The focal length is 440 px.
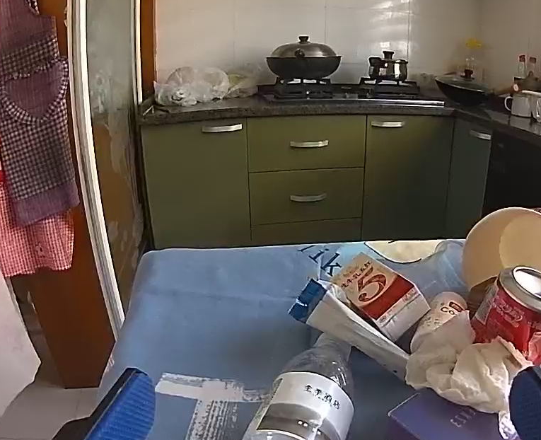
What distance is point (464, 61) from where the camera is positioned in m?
2.116

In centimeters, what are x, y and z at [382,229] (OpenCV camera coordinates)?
(48.0, 3.9, 183.7)

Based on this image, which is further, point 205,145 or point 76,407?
point 205,145

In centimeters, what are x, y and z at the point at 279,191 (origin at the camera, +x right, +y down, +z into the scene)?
(3.5, -11.3, 172.1)

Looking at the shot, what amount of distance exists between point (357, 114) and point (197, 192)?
688 millimetres

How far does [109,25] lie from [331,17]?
3.839 ft

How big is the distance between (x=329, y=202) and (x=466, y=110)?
2.254ft

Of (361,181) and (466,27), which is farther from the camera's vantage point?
(466,27)

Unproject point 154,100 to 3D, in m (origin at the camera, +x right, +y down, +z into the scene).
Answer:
(-0.505, -0.516, 1.784)

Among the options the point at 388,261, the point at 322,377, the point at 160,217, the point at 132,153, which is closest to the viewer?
the point at 322,377

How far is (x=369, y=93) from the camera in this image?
70.92 inches

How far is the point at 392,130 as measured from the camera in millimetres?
1684

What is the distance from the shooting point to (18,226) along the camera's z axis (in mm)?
1018

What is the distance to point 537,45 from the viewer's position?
5.428 feet

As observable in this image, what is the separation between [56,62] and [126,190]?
0.590 meters

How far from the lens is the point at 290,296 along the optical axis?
0.502 m

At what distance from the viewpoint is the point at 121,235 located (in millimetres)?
1311

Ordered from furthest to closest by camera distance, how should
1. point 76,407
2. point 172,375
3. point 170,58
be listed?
1. point 170,58
2. point 76,407
3. point 172,375

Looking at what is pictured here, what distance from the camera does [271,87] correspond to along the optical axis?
1991mm

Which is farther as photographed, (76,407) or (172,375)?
(76,407)

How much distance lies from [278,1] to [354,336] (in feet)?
6.407

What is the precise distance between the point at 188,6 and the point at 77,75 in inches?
47.54

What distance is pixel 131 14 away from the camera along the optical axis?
151.4cm
